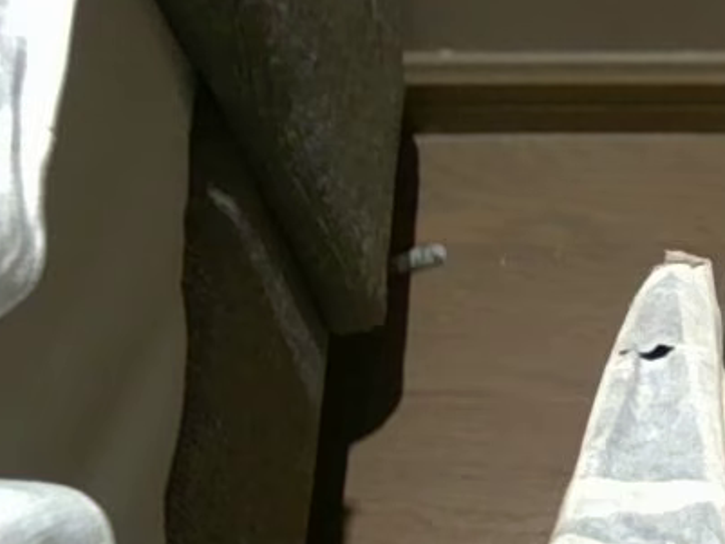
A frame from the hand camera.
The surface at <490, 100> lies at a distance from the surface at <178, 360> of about 21.3 in.
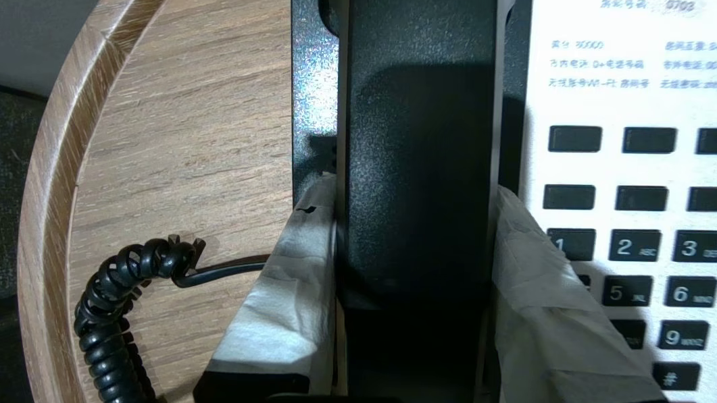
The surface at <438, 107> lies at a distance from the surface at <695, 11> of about 4.0 in.
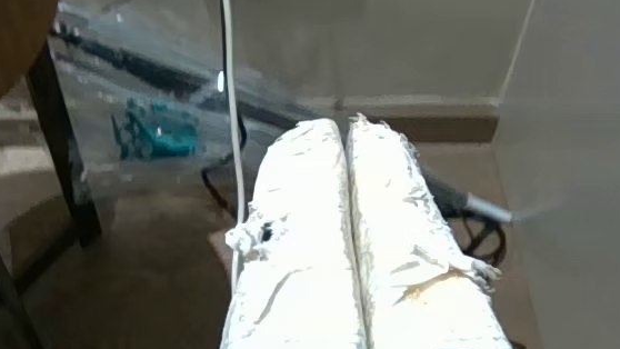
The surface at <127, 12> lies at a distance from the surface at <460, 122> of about 17.6 in.
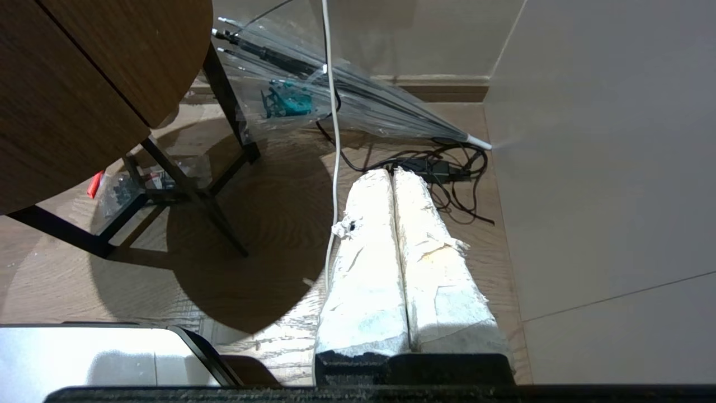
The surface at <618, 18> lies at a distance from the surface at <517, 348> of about 20.7 in.
